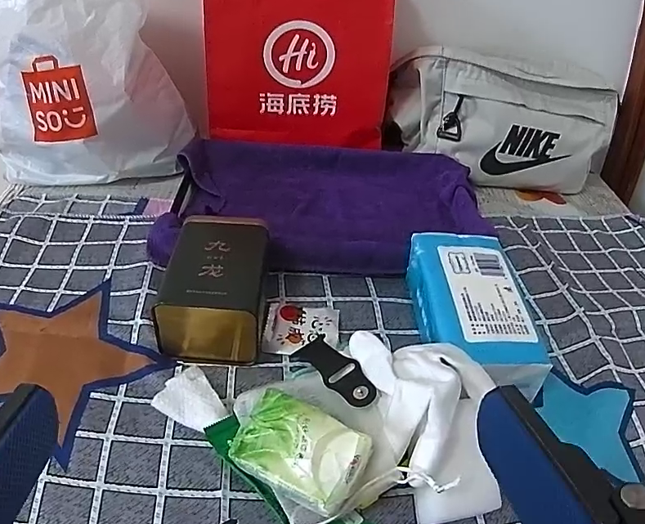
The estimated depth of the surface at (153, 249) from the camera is 468 mm.
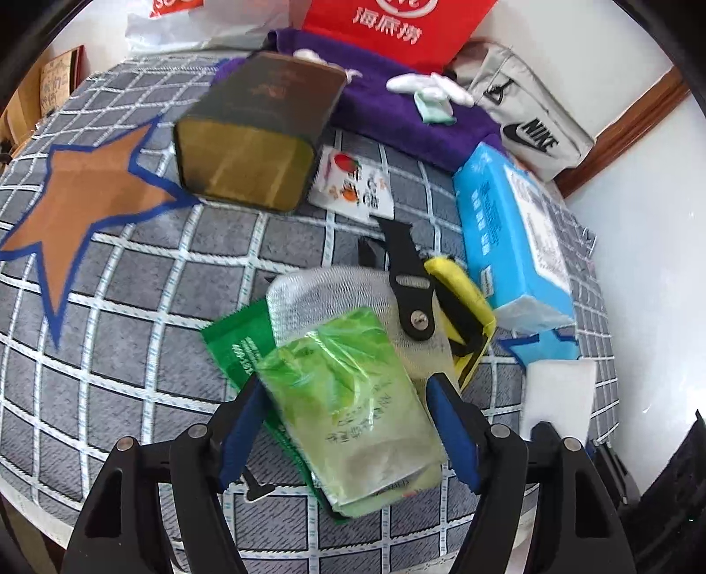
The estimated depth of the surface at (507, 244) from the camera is 161 mm.
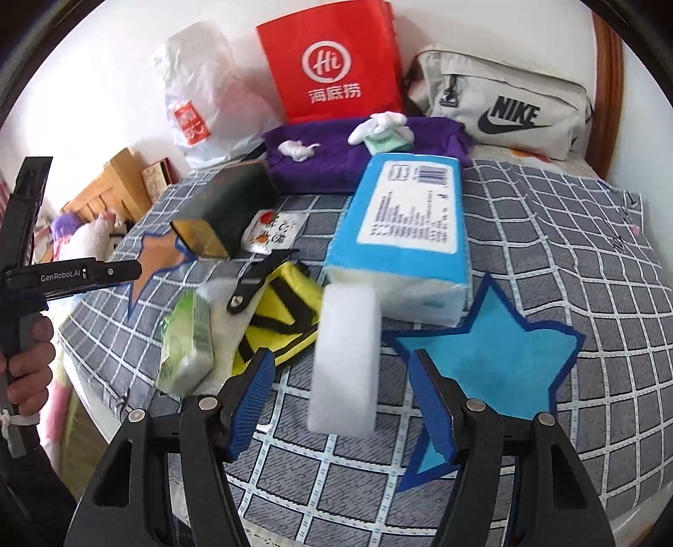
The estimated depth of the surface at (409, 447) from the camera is 131 mm.
